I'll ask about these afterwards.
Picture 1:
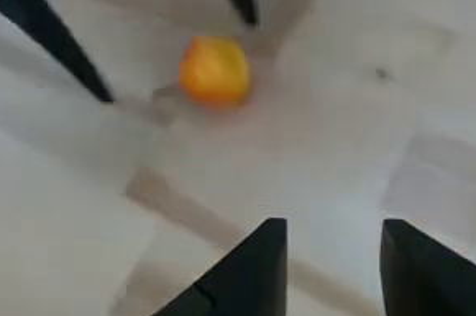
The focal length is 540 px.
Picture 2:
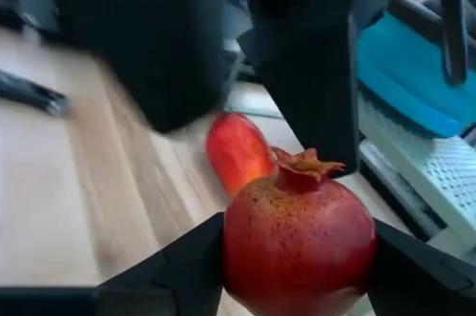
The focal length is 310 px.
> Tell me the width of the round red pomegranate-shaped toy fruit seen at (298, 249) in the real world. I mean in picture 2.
I'd put it at 0.044 m.
